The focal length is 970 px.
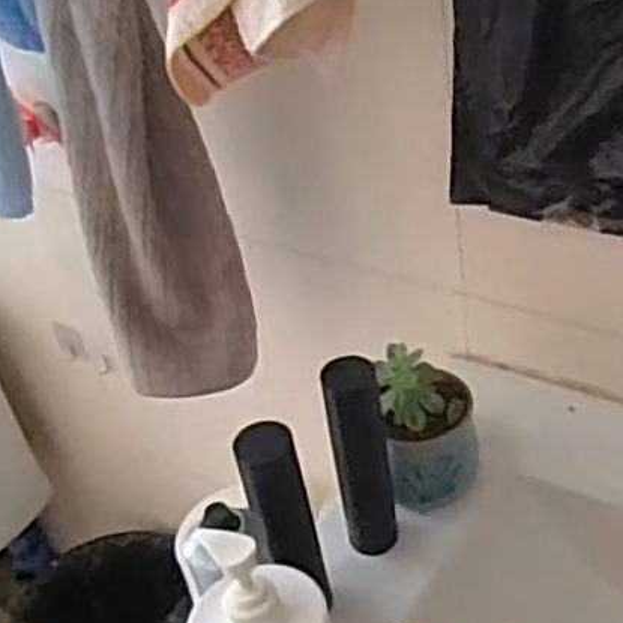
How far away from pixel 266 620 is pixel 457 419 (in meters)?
0.271

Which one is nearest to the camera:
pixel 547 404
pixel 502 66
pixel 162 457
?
pixel 502 66

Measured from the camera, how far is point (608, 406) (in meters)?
0.853

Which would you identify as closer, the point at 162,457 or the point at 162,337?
the point at 162,337

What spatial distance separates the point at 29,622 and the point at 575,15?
1106 millimetres

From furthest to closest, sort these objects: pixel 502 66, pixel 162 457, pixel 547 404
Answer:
1. pixel 162 457
2. pixel 547 404
3. pixel 502 66

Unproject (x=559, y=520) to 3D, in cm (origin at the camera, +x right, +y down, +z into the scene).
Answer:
(21.6, 18.2, 81.7)

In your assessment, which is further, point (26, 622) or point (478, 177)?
point (26, 622)

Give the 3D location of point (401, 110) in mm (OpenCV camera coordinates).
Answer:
(77, -168, 820)

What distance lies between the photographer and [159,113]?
0.806 metres

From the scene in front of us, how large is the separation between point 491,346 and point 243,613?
45.0 cm

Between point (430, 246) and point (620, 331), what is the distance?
7.42 inches

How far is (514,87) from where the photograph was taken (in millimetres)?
721

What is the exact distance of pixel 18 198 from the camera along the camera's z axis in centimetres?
95.5

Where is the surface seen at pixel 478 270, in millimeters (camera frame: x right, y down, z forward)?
(152, -36, 871)

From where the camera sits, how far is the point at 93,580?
59.78 inches

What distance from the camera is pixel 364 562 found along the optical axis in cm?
76.3

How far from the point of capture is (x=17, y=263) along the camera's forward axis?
4.356 feet

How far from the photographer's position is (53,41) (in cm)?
76.1

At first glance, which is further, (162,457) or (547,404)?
(162,457)

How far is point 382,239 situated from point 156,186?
20.9cm

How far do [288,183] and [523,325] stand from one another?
30.5 cm

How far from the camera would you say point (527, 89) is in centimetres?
71.5
